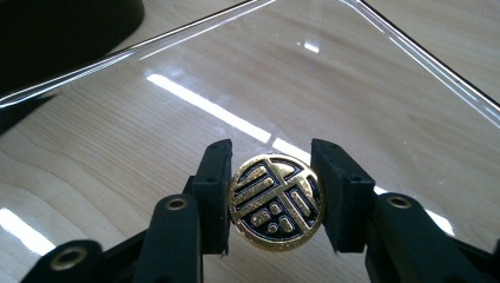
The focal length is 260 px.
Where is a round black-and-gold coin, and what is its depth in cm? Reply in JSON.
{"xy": [276, 193], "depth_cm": 8.3}
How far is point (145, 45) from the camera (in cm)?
21.1
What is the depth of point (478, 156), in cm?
16.9
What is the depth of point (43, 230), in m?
0.14
